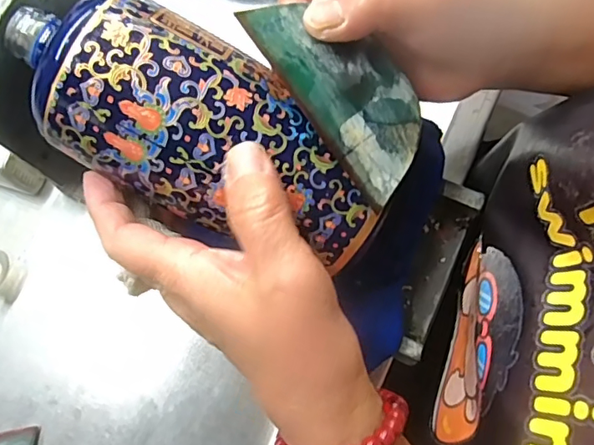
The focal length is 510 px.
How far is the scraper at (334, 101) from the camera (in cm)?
22.2
